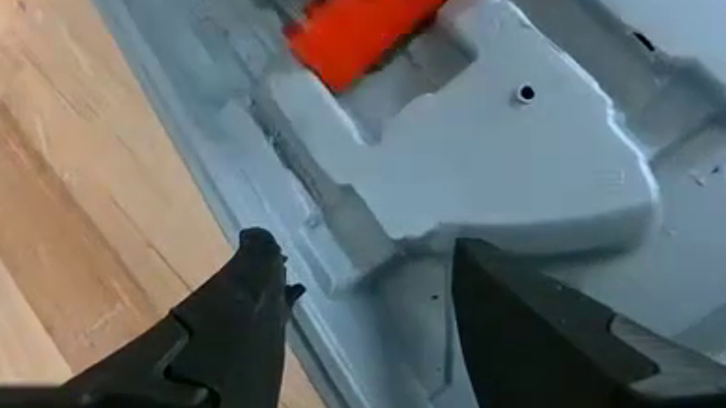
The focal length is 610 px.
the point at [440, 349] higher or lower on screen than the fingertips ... lower
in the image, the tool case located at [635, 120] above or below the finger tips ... above
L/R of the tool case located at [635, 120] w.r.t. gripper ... right
